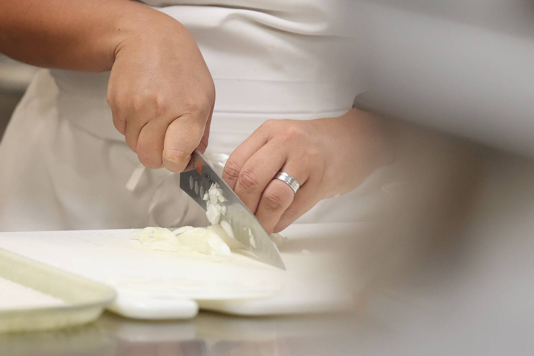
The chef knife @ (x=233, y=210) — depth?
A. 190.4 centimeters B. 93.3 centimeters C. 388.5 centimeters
B
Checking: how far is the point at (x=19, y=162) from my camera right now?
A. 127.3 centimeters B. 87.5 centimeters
A
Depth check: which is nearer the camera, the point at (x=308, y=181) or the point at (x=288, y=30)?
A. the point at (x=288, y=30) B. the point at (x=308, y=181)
B
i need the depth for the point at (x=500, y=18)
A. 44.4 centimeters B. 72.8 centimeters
A
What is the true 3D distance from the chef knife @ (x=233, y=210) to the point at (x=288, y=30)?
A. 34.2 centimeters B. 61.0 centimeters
A
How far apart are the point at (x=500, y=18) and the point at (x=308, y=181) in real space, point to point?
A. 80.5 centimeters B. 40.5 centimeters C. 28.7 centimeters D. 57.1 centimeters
D
